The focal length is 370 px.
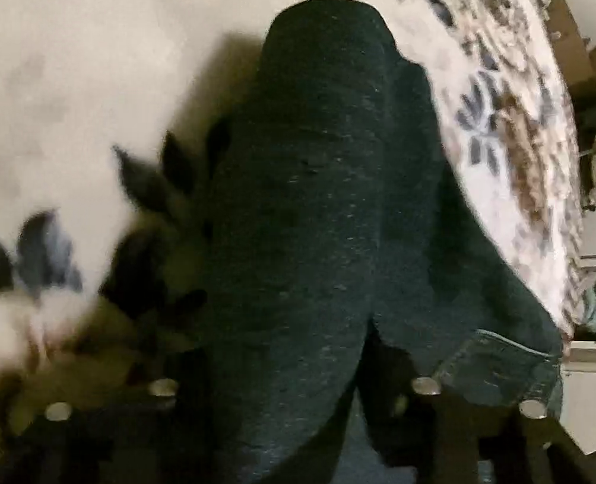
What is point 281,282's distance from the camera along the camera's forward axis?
89 millimetres

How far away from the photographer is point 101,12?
0.097 m

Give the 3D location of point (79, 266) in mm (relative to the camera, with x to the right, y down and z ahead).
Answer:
(-69, 9, 100)

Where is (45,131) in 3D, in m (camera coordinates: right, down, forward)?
(-0.080, -0.034, 0.090)

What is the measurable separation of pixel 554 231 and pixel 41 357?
1.655 feet

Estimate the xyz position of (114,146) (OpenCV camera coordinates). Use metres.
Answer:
(-0.060, -0.031, 0.105)

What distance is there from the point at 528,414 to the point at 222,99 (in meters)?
0.140

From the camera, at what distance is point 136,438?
0.208 ft

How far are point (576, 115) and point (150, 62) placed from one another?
2.061 meters

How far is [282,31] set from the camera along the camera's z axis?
0.349 feet

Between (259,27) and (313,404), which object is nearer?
(313,404)

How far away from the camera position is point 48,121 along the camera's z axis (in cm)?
9.1

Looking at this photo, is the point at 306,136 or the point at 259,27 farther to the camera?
the point at 259,27

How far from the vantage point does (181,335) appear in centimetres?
11.7

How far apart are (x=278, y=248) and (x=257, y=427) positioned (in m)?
0.045

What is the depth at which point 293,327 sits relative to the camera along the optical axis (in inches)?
3.44

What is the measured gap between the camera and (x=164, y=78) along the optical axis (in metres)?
0.113

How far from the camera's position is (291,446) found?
0.267 feet

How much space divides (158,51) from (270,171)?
2.68 inches
